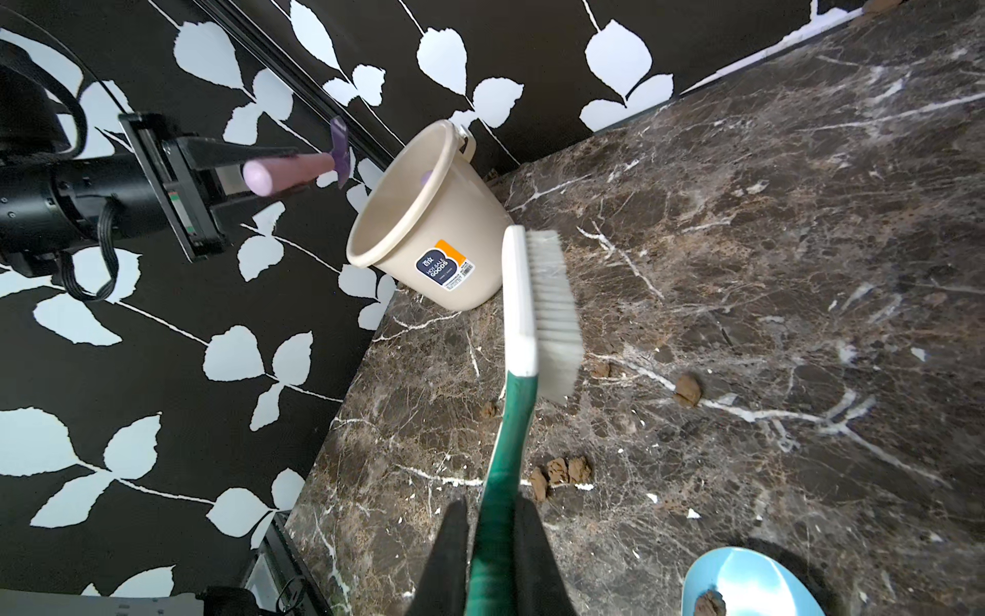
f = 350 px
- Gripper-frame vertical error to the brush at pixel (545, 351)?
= Up: 2.6 cm.
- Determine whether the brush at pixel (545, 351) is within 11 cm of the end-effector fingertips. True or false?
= True.
